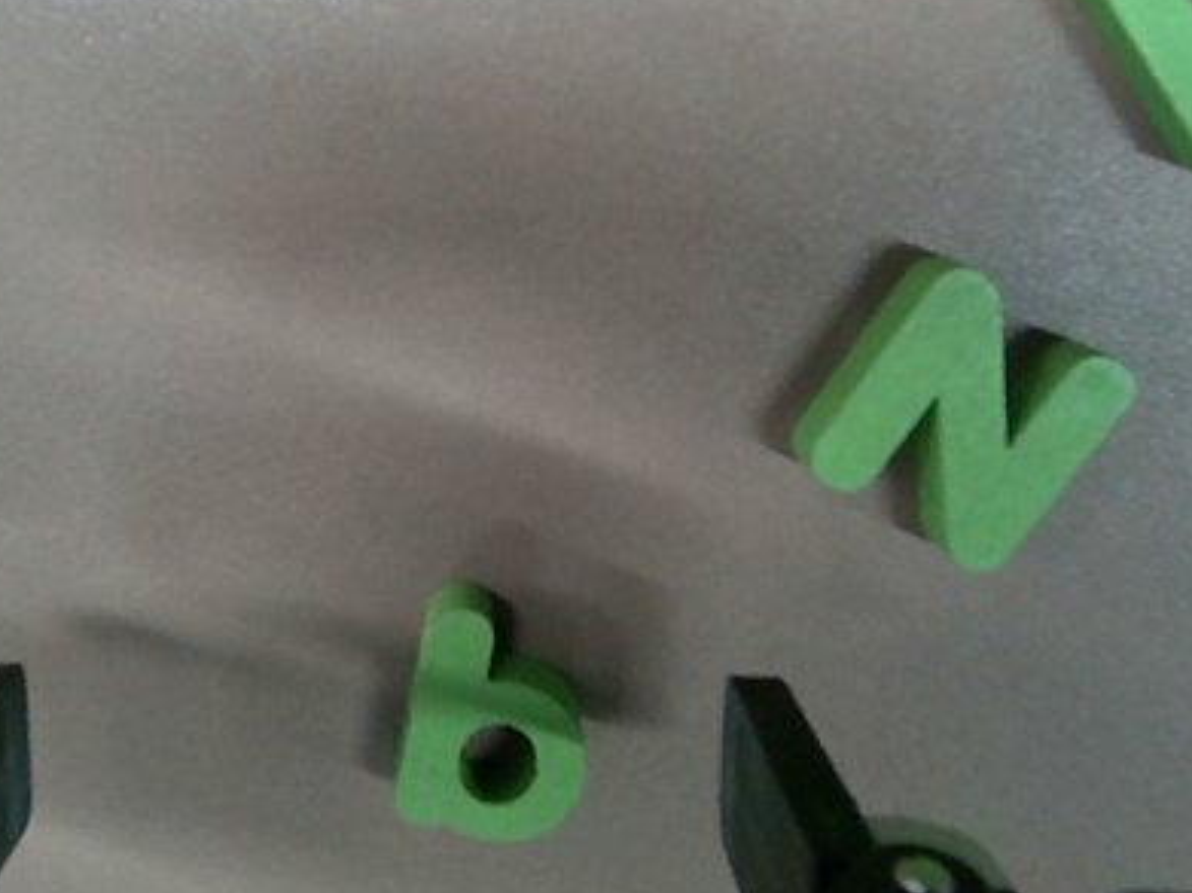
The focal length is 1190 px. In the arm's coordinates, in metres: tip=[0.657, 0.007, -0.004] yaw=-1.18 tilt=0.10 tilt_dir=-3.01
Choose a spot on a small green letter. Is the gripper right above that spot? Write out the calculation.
Small green letter: at (492, 742)
Where the gripper would land: (377, 731)
Offset right in the picture ≈ 0.016 m
Offset up in the picture ≈ 0.000 m
Picture right, in the arm's axes = (cos(yaw), sin(yaw)) = (cos(-1.18), sin(-1.18)) = (0.381, -0.925)
Picture up, in the arm's axes = (-sin(yaw), cos(yaw)) = (0.925, 0.381)
Move = offset right × picture right + offset up × picture up = 0.016 × (0.381, -0.925) + 0.000 × (0.925, 0.381) = (0.006, -0.015) m
Goal = tip + move = (0.657, 0.007) + (0.006, -0.015) = (0.663, -0.008) m
Length of the move = √(0.006² + (-0.015)²) = 0.016 m
Lined up (within 0.02 m)? 0.016 < 0.02, so yes
